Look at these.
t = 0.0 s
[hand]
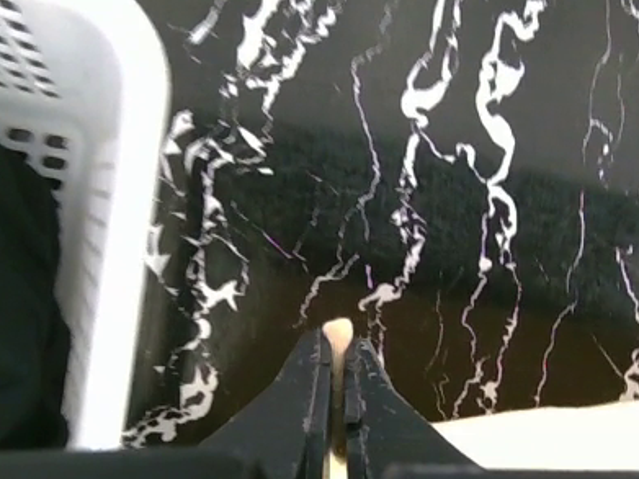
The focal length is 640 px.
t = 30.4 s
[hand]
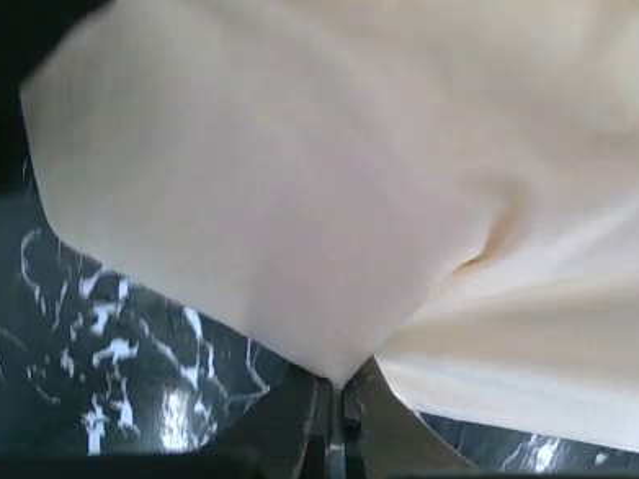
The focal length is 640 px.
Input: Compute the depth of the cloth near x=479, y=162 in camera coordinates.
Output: 23.5 cm
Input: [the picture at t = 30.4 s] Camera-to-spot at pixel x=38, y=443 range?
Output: 31.9 cm
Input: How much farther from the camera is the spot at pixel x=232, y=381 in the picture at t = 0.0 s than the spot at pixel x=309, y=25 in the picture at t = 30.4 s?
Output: 9.4 cm
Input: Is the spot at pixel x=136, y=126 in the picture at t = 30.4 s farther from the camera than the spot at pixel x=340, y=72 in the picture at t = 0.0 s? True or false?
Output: false
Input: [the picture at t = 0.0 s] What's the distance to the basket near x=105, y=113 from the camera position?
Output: 22.5 cm
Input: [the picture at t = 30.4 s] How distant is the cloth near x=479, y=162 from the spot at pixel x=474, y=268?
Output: 4.1 cm
